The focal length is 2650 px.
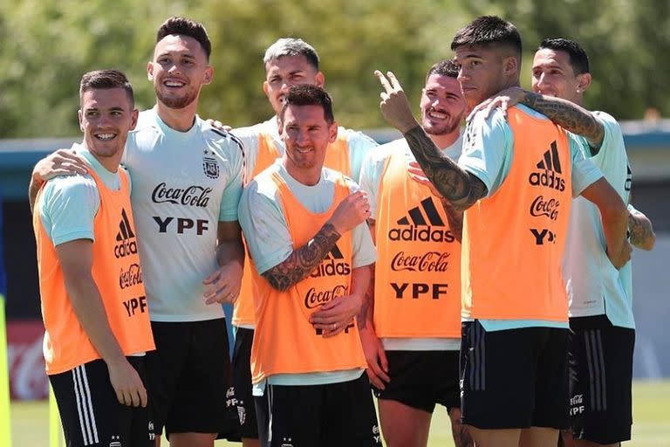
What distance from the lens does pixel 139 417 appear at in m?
13.7

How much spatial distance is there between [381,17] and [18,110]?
37.6ft

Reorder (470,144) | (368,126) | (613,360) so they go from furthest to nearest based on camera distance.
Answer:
(368,126)
(613,360)
(470,144)

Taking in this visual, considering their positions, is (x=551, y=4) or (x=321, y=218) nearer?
(x=321, y=218)

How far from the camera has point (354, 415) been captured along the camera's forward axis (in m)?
14.3

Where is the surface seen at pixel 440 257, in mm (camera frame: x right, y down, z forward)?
(625, 200, 15766)

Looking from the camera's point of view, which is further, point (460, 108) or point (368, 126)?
point (368, 126)

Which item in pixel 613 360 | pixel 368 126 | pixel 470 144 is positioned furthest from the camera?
pixel 368 126

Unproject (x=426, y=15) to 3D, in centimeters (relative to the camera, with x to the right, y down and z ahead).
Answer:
(243, -554, 7056)

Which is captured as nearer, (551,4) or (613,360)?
(613,360)

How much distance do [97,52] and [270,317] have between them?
58529mm

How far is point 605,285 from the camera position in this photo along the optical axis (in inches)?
624

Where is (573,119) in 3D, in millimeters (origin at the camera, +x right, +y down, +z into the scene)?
(1239, -541, 13766)

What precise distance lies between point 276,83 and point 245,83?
49.6m

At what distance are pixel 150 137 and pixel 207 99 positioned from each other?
51.6 m

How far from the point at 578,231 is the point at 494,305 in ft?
9.68

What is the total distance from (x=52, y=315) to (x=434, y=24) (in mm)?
56536

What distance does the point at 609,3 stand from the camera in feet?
243

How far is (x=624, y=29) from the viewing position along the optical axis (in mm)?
73625

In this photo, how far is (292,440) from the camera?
14.1 metres

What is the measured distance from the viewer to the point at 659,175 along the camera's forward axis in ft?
163

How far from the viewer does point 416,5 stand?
234 feet

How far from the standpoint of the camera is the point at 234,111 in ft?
216
